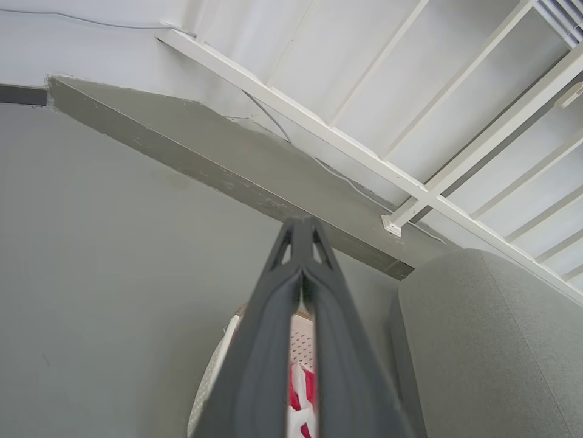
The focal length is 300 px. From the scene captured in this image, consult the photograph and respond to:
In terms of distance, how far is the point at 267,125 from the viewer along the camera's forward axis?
101.7 centimetres

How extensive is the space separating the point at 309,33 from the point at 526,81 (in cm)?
69.5

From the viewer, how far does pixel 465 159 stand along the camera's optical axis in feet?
2.755

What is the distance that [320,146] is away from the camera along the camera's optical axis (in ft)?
3.468

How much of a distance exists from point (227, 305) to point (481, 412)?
0.459 m

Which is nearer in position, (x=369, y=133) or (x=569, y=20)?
(x=569, y=20)

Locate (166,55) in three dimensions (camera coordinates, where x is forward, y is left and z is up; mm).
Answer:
(709, 308, 402)

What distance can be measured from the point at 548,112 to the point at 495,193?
322mm

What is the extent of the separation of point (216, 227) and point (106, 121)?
1.152 ft

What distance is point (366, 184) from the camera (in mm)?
1142

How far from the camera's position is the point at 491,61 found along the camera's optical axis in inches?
34.28

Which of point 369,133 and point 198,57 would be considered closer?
point 198,57

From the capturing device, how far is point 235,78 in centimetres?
71.9

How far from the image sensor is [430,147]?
1.066m

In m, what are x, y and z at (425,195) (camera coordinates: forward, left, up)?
(0.915, -0.411, 0.073)

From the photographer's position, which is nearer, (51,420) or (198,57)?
(51,420)

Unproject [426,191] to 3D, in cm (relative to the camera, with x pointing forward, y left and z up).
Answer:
(90.6, -41.0, 8.3)

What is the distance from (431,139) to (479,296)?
66.5 cm

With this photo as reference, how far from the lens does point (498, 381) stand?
457mm

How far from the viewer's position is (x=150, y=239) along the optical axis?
585 mm

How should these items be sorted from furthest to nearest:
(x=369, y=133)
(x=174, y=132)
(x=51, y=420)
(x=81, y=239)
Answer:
1. (x=369, y=133)
2. (x=174, y=132)
3. (x=81, y=239)
4. (x=51, y=420)

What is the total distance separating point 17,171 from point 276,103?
55.9cm

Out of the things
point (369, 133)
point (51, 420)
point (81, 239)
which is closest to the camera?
point (51, 420)
